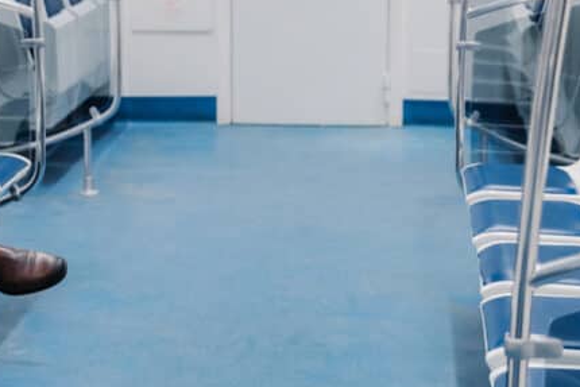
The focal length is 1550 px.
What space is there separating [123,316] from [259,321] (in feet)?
1.46

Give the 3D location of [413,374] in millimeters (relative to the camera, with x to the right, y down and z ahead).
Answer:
(358, 526, 4578)

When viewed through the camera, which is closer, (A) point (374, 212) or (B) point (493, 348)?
(B) point (493, 348)

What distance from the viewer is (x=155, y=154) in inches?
301

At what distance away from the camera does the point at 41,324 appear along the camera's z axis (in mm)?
4950

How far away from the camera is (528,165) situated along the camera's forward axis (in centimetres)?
234

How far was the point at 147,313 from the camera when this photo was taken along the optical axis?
510 cm

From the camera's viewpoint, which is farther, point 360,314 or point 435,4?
point 435,4

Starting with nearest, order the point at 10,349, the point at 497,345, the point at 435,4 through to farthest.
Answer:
the point at 497,345 → the point at 10,349 → the point at 435,4

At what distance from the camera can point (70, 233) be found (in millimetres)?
6086

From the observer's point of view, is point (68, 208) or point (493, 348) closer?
point (493, 348)

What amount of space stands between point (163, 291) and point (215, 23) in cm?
334

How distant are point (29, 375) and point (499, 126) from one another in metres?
2.05

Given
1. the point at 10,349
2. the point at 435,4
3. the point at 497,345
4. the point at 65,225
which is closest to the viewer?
the point at 497,345

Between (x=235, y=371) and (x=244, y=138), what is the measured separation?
365 cm

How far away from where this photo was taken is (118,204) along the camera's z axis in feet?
21.6

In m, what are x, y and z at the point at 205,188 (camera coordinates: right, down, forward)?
(-0.38, -0.02, 6.93)

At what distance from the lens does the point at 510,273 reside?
401 centimetres

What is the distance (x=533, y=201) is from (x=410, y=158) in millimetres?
5328

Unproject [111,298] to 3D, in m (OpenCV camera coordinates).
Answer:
(-0.61, 0.36, 5.25)

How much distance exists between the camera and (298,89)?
28.0 feet

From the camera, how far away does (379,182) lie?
7.11m

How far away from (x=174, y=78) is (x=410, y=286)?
3378 mm
